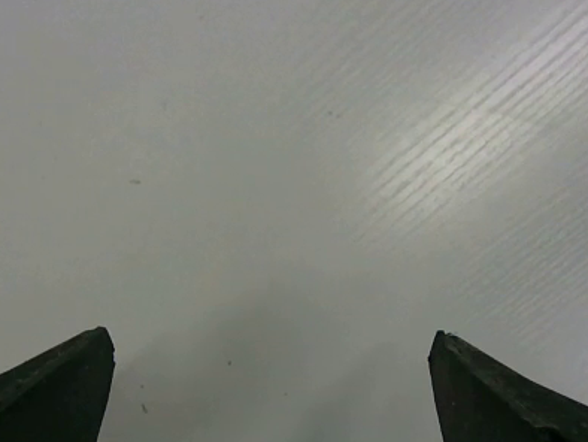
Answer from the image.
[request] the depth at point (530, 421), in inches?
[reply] 3.4
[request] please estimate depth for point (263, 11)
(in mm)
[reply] 242
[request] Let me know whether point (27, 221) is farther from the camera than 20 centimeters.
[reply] yes
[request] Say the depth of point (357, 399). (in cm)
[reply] 22.9
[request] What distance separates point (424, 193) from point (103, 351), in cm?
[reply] 14.0
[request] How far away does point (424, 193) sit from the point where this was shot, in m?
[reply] 0.231
